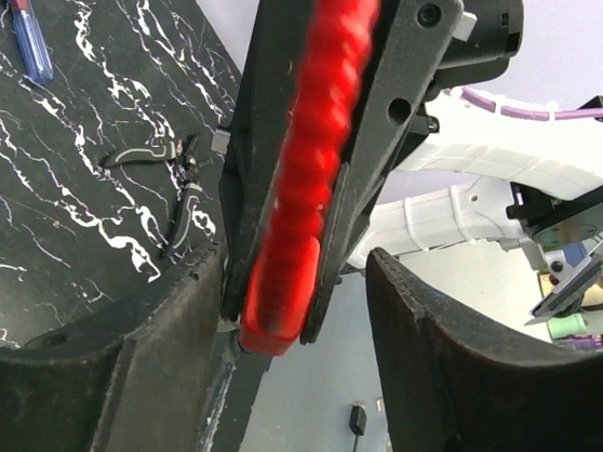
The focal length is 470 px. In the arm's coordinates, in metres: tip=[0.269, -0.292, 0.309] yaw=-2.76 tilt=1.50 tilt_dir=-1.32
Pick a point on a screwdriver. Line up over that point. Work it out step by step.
Screwdriver: pixel (29, 36)
Going straight down, the gripper lands at: (291, 252)
Offset right in the image ≈ -0.002 m
Offset up in the image ≈ 0.270 m
Image right, in the arm's axes = (cos(yaw), sin(yaw)) = (cos(-2.76), sin(-2.76)) = (-0.928, -0.372)
Image up, in the arm's axes = (-sin(yaw), cos(yaw)) = (0.372, -0.928)
Move = offset right · image right + offset up · image up = -0.002 · (-0.928, -0.372) + 0.270 · (0.372, -0.928) = (0.102, -0.250) m
New position = tip + move = (0.269, -0.292) + (0.102, -0.250) = (0.371, -0.542) m
Distance to move = √(0.102² + (-0.250)²) = 0.270 m
Lined up already (within 0.02 m)? 0.270 ≥ 0.02, so no
